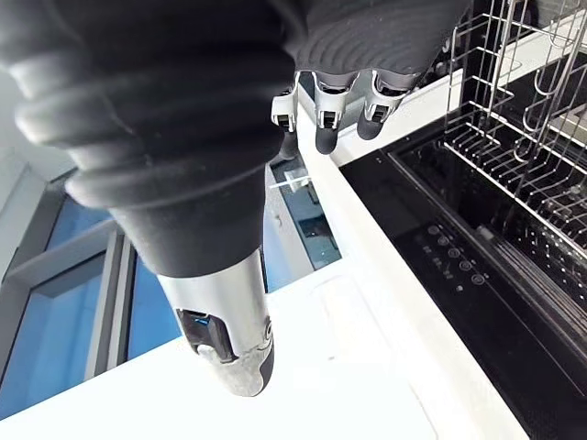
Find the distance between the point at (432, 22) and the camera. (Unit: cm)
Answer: 7.7
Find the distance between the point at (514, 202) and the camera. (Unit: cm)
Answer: 46.2
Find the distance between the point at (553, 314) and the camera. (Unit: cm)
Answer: 34.8
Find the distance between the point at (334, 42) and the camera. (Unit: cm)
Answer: 8.0
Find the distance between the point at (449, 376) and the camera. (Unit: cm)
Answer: 30.0
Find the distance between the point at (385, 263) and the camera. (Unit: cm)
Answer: 40.9
